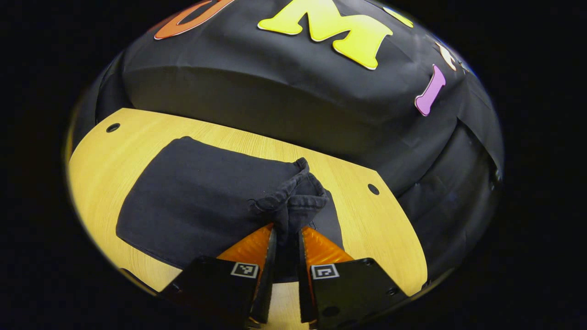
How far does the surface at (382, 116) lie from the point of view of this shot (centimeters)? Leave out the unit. 37.3
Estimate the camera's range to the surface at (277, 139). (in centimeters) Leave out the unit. 41.1
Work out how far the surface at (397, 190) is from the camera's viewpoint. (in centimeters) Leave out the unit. 69.0
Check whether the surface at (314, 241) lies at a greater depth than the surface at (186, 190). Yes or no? No.
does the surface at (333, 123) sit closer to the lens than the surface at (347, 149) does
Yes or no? Yes.
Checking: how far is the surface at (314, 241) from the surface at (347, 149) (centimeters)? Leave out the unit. 42.1
